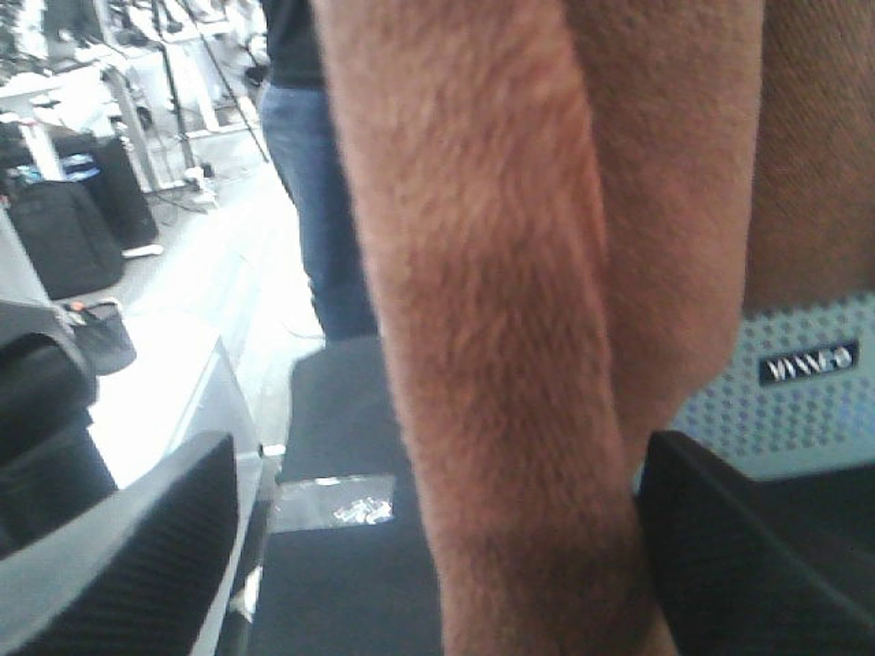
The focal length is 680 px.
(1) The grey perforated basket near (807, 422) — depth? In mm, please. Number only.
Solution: 406
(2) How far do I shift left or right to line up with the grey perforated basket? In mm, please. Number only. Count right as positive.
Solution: 222
